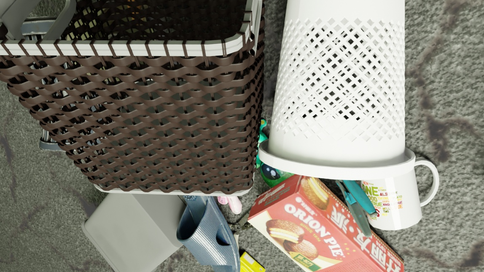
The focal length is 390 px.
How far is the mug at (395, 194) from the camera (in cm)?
54.3
